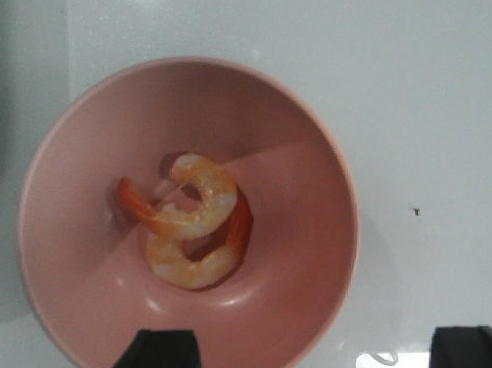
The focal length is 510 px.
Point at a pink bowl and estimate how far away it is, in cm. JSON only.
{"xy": [95, 292], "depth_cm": 22.5}
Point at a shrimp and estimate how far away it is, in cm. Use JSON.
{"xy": [173, 223], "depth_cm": 23.9}
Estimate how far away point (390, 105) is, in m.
0.27
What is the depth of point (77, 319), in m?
0.21
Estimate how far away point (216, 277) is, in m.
0.25
